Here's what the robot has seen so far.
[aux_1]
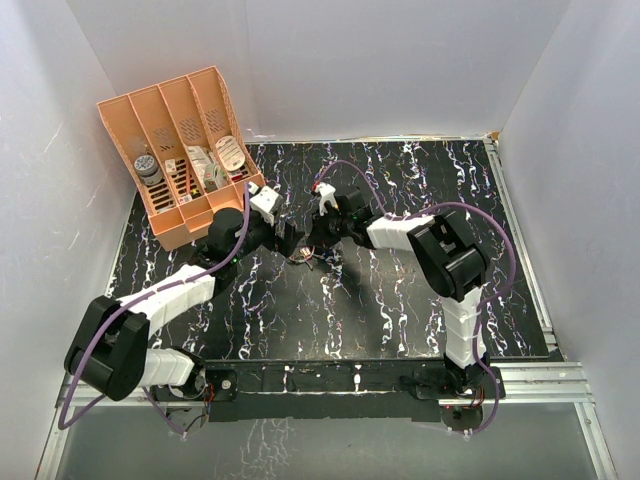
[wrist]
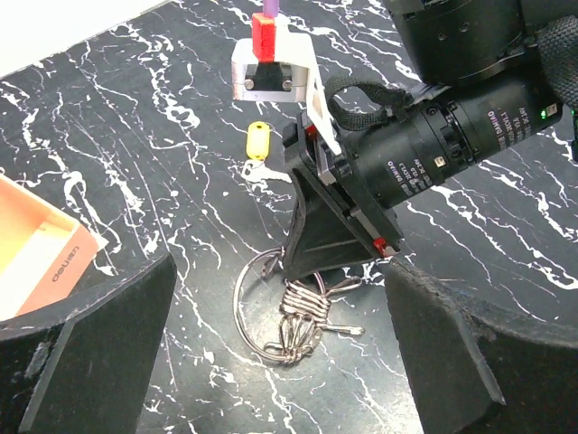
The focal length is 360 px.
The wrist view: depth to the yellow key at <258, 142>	0.360 m
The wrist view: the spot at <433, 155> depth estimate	0.196 m
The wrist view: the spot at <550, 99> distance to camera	0.178 m
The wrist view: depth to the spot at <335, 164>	0.189 m
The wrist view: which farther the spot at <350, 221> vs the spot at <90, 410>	the spot at <350, 221>
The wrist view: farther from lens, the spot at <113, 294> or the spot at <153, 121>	the spot at <153, 121>
